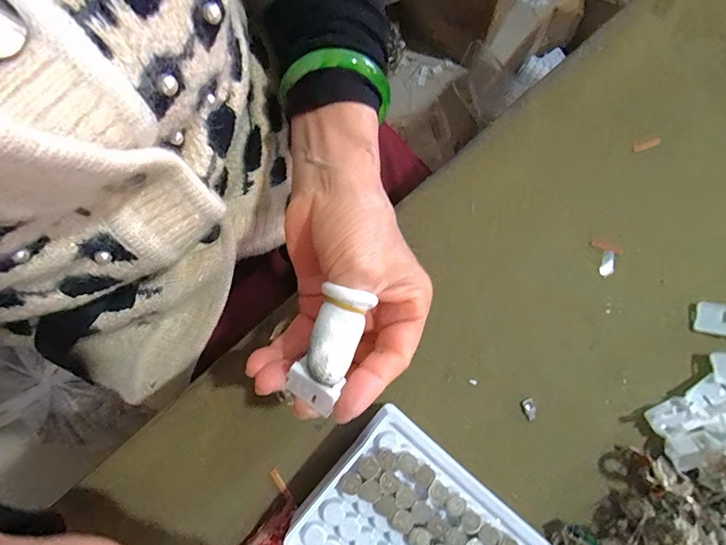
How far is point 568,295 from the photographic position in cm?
26.8

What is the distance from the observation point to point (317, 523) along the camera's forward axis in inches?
8.51

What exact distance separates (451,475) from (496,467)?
44 millimetres

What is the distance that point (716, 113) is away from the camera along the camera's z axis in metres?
0.288

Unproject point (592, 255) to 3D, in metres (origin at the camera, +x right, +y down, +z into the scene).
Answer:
(0.163, -0.012, 0.273)

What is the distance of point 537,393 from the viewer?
0.843 feet

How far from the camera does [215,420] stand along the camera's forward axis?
254mm

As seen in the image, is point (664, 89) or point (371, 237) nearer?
point (371, 237)

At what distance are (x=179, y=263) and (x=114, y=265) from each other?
6.5 centimetres

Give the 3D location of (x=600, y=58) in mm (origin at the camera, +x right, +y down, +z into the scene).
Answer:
(181, -163, 294)

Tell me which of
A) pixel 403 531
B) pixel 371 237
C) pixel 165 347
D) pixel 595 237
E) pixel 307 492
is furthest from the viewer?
pixel 165 347

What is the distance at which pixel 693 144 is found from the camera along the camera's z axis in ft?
0.932

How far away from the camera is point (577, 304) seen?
0.874ft

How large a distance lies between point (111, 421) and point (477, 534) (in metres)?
0.856

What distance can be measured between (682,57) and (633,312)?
0.662ft

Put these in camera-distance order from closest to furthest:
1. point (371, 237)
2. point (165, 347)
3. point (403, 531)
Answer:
point (371, 237)
point (403, 531)
point (165, 347)

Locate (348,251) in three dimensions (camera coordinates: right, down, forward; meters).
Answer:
(-0.007, -0.010, 0.183)

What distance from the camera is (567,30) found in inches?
33.52

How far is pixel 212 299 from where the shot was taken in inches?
12.01

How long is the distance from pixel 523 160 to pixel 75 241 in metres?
0.283

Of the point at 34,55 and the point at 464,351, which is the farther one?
the point at 464,351

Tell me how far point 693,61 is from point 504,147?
16.3cm
